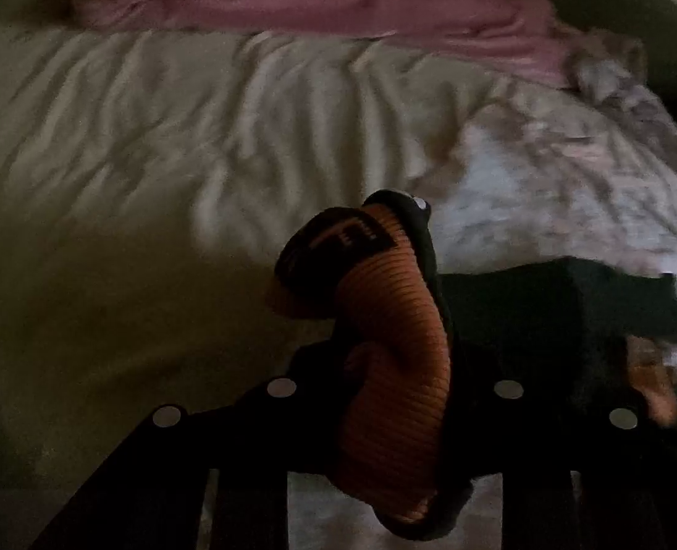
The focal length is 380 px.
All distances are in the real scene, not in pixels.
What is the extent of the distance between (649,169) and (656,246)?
0.387 meters

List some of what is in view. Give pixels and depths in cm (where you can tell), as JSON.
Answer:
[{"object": "bed", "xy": [85, 152], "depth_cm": 26.4}, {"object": "sock", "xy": [394, 358]}]

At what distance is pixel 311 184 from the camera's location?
0.997ft

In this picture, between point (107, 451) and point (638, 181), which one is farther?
point (638, 181)

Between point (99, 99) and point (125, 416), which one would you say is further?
point (99, 99)

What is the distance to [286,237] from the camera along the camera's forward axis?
0.871 ft

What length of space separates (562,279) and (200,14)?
0.579 meters

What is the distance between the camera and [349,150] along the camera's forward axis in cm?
34.2

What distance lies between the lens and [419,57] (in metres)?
0.591

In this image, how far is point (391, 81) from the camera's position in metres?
0.488

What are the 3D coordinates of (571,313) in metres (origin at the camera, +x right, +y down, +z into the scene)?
(0.177, 0.034, 0.253)

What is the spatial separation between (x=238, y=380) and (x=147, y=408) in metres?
0.053

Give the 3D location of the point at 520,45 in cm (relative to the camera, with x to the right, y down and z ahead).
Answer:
(40.2, -51.6, 67.4)

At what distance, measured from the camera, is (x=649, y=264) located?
33.7 cm

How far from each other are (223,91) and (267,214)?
190mm

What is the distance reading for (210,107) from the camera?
1.120 feet

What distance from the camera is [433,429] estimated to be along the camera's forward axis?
79mm

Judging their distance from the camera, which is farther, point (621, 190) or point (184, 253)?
point (621, 190)
